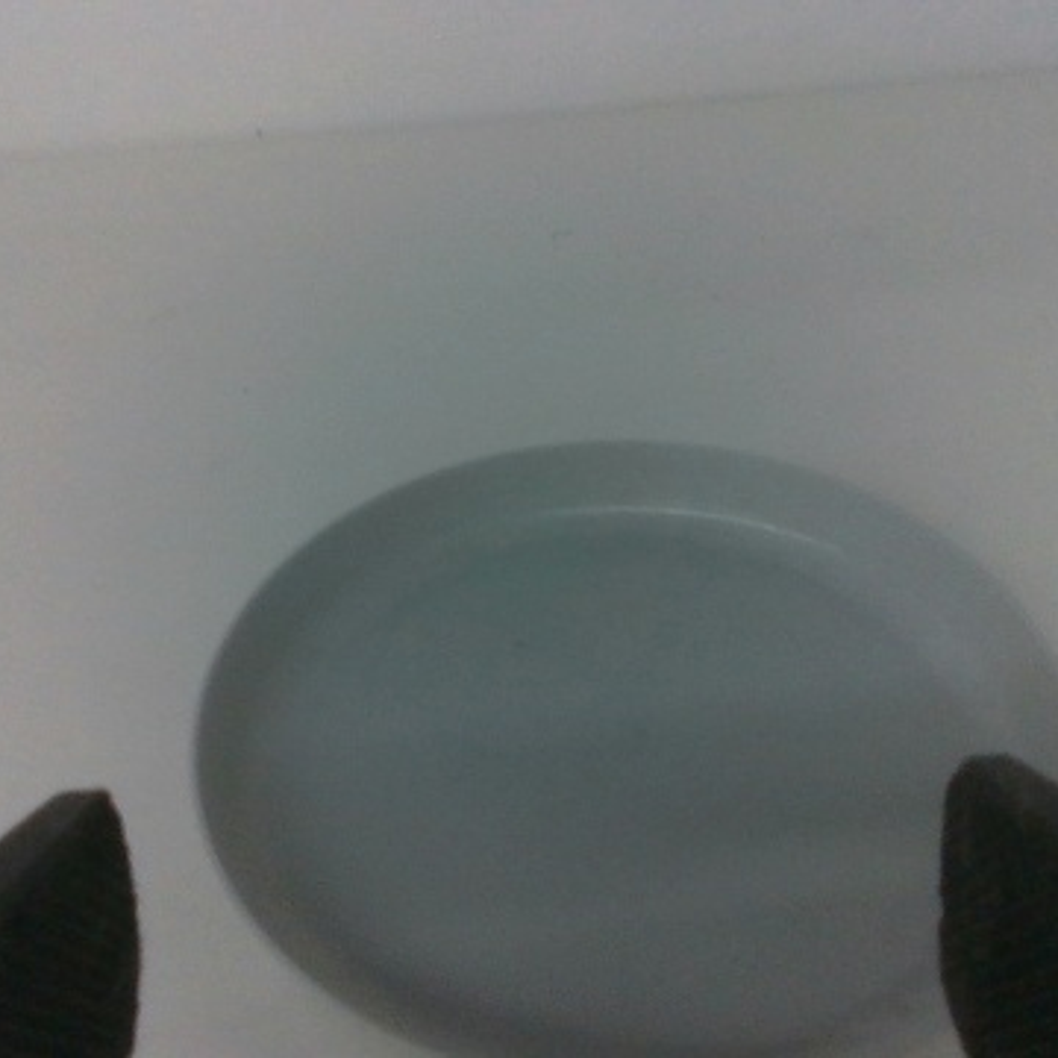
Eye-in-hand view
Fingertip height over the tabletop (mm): 127
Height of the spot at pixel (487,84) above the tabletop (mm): 20
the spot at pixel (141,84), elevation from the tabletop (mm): 32
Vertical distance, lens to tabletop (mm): 225
